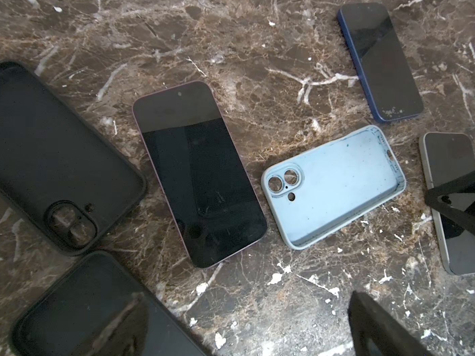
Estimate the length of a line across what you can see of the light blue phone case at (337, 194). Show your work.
True span ≈ 7.6 cm
Opposite edges: (314, 148), (350, 221)
Span in the image = √((350 - 314)² + (221 - 148)²) = 81 px
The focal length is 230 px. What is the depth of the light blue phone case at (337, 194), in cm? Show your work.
Depth = focal length × true span / span in the image = 230 × 7.6 / 81 = 21.6 cm
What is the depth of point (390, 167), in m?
0.249
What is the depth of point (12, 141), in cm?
17.3
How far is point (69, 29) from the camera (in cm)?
20.4
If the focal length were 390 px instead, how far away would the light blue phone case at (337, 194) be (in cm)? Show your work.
Depth = focal length × true span / span in the image = 390 × 7.6 / 81 = 36.6 cm
